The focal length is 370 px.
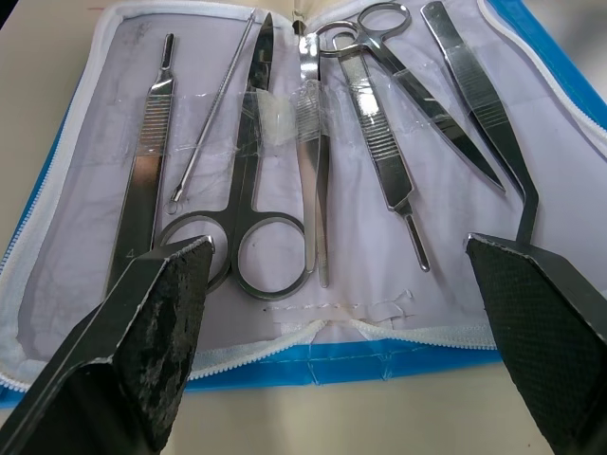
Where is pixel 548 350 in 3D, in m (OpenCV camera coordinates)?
(0.045, 0.023, 0.067)

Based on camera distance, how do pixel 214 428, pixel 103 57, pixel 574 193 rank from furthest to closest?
1. pixel 103 57
2. pixel 574 193
3. pixel 214 428

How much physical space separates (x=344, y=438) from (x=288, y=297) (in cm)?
3.5

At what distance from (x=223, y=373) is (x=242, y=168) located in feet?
0.20

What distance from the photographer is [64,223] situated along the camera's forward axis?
0.11 metres

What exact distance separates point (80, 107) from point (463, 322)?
13.9 centimetres

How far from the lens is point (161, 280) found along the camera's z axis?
0.222ft

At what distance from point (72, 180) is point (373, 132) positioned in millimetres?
96

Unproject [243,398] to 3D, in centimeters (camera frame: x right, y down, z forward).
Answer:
(-1.4, 3.9, 8.5)

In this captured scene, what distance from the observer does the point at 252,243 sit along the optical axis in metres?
0.11

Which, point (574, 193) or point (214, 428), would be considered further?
point (574, 193)

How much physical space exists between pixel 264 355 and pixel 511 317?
0.06m

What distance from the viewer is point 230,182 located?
0.12 metres

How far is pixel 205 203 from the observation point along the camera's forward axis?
0.374 feet

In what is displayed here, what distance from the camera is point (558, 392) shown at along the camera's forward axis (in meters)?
0.07

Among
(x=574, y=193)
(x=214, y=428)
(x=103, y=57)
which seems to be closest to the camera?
(x=214, y=428)

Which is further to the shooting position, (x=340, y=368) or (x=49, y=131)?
(x=49, y=131)

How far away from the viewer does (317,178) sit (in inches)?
4.50

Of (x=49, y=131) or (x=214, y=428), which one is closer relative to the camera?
(x=214, y=428)

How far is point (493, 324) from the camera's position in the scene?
0.283 feet

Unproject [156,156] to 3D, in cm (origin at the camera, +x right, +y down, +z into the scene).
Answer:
(-4.7, -2.2, 12.0)

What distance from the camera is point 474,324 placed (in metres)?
0.09

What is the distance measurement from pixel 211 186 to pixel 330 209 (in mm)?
38
